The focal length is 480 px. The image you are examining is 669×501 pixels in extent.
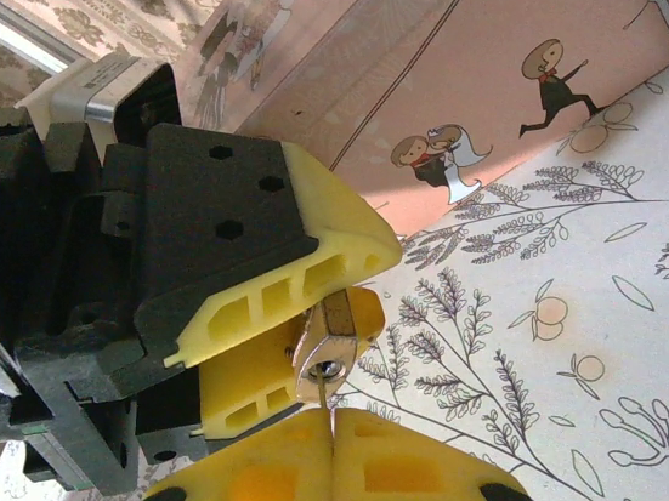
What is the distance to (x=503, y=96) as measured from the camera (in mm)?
152

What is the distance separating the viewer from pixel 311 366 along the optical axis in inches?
4.60

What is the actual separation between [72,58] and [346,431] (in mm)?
846

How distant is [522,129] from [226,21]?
16.4cm

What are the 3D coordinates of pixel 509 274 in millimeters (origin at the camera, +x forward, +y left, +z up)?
(157, -57, -8)

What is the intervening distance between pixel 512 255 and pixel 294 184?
87mm

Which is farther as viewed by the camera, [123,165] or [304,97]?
[304,97]

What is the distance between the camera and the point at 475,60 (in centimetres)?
14.2

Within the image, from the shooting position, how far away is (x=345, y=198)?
116 mm

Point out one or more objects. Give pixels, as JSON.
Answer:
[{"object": "inserted key", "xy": [324, 402]}]

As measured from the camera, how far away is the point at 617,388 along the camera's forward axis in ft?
0.391

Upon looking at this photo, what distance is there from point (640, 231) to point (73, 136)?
151mm

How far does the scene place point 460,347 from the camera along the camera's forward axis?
0.520ft

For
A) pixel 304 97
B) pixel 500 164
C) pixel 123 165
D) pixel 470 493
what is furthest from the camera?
pixel 500 164

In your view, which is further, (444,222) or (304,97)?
(444,222)

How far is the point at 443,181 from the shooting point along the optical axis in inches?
7.04

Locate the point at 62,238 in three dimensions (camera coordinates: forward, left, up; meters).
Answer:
(0.097, 0.057, 0.003)

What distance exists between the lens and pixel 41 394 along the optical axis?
0.086m
